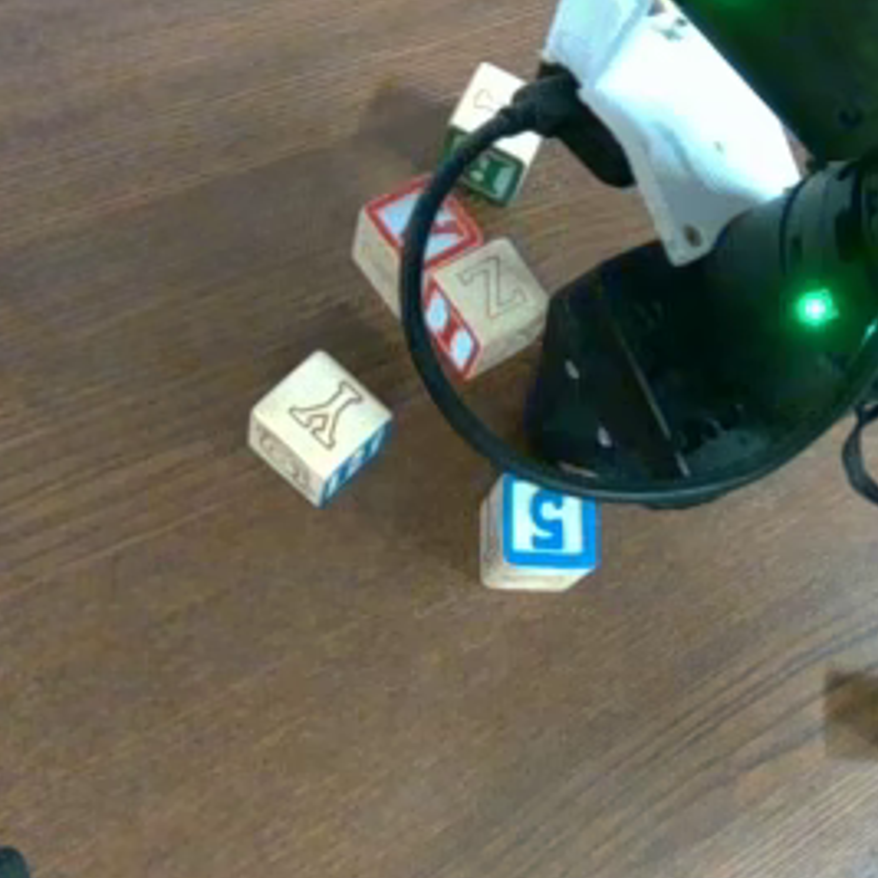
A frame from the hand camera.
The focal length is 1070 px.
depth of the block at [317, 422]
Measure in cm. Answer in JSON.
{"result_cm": 31.8}
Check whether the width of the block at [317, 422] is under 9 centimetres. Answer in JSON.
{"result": true}
